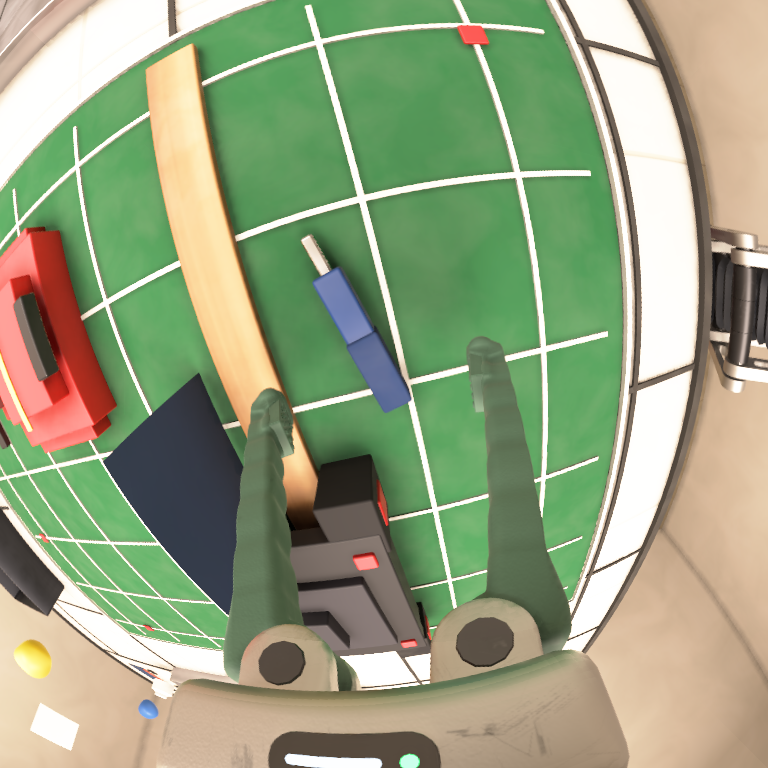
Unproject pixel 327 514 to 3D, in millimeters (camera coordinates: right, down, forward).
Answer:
(-36, 82, 196)

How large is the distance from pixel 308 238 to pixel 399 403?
11.2 centimetres

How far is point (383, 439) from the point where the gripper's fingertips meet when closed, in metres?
0.075

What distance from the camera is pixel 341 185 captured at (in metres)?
0.170

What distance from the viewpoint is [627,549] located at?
1.134 ft

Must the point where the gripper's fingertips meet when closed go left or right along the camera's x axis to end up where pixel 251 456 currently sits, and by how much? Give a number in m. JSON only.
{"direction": "left", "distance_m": 0.046}

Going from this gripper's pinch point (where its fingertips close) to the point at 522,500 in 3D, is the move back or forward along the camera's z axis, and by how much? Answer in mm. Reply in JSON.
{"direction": "back", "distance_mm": 105}

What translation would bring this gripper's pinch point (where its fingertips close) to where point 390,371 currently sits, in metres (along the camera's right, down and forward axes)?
(0.008, -0.007, 0.022)

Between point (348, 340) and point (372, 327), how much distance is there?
1.6 centimetres

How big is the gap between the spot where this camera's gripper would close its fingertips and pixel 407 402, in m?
0.038

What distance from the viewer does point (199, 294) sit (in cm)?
18.0

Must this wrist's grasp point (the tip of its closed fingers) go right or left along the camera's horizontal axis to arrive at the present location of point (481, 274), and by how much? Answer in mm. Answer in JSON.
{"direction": "right", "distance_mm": 65}

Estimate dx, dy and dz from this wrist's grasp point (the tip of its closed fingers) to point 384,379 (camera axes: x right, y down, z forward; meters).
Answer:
(0.004, -0.002, 0.024)

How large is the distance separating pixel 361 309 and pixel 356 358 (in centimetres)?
2.9

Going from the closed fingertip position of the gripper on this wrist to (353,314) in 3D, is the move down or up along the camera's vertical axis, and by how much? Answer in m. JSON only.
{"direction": "up", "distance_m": 0.038}

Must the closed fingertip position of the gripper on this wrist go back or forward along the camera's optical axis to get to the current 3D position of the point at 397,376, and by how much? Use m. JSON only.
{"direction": "forward", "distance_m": 0.023}

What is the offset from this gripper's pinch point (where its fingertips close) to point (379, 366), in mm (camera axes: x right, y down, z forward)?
(1, -10, 20)

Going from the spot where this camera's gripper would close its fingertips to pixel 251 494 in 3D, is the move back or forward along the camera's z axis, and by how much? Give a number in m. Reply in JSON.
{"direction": "back", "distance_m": 0.077}

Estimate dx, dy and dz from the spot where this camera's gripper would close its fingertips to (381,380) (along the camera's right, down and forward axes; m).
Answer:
(0.003, -0.001, 0.024)

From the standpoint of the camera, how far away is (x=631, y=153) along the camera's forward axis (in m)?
0.161
